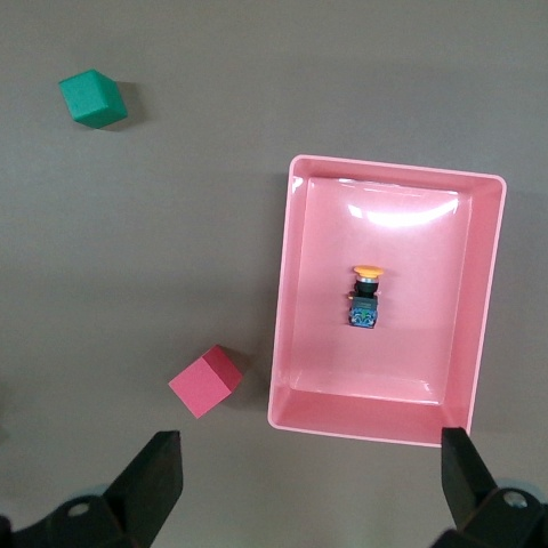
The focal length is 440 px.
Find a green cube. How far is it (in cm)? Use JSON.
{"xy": [93, 97], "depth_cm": 53.5}
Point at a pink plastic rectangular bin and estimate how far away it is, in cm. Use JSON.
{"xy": [395, 381], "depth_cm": 61.3}
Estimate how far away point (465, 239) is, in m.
0.584
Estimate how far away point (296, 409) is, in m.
0.568
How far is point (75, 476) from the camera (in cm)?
65.4
